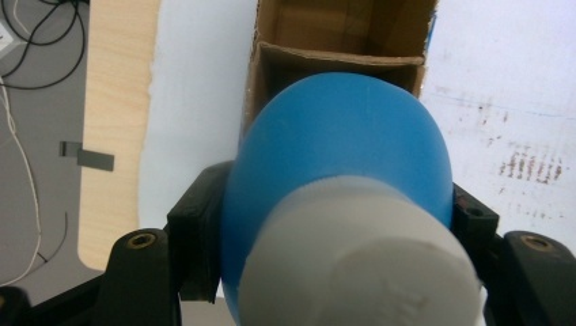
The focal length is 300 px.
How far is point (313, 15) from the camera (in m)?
0.311
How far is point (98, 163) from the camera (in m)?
0.364
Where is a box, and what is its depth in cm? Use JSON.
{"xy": [360, 37], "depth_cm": 31.5}
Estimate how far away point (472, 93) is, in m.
0.330
